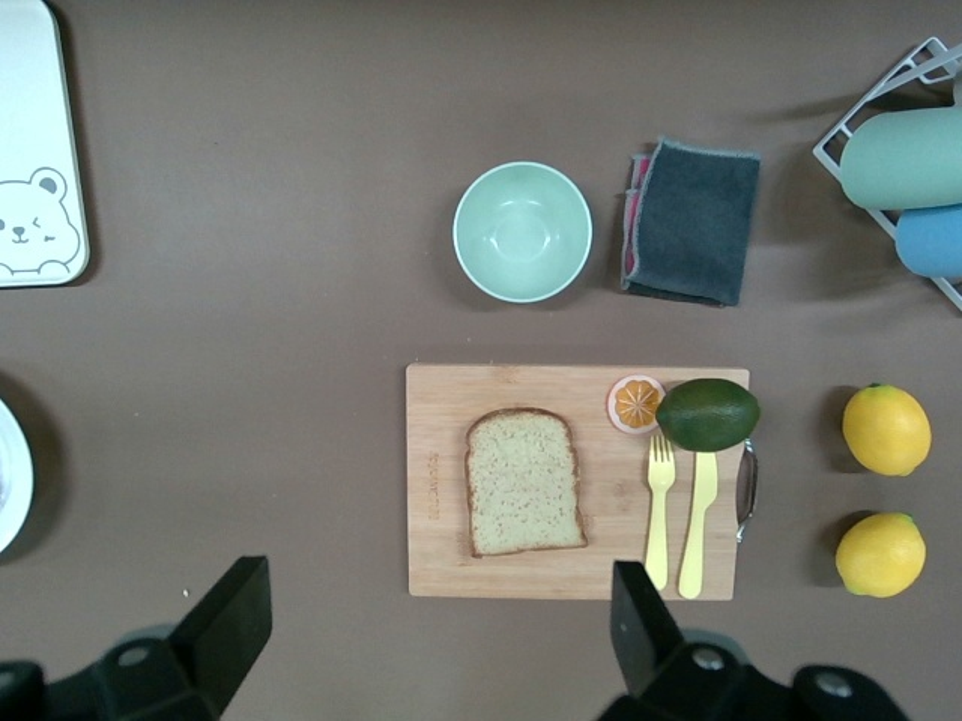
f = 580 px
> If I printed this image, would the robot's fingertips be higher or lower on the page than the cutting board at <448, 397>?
lower
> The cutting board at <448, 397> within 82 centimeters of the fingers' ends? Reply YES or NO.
YES
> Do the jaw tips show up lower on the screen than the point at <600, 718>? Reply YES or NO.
NO
